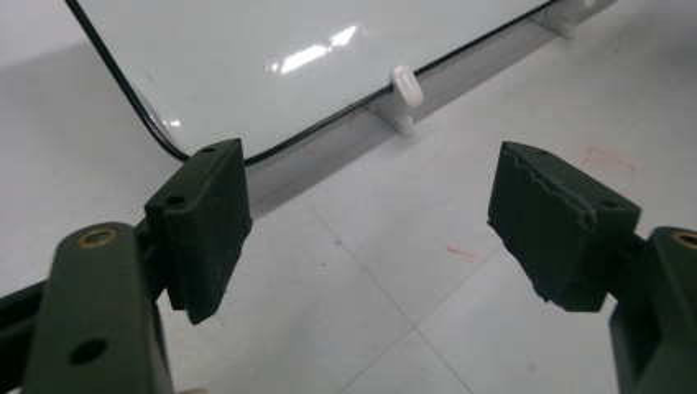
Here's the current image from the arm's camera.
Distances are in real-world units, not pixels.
As the crow flies, the point at (x=96, y=273) to the point at (x=605, y=340) is eighteen centimetres.
Comparing the point at (x=204, y=222) with the point at (x=288, y=151), the object at greater depth is the point at (x=288, y=151).
Measured in 3D, the distance from the point at (x=288, y=151) to the point at (x=91, y=27) is ten centimetres.
Between the point at (x=406, y=84) and the point at (x=605, y=340), the lens is nearest to the point at (x=605, y=340).
Of the point at (x=91, y=27) and the point at (x=96, y=273), the one nearer the lens is the point at (x=96, y=273).
The camera is separated from the point at (x=661, y=288) by six centimetres.
Between the point at (x=204, y=222) and the point at (x=406, y=84), the distance is fourteen centimetres.
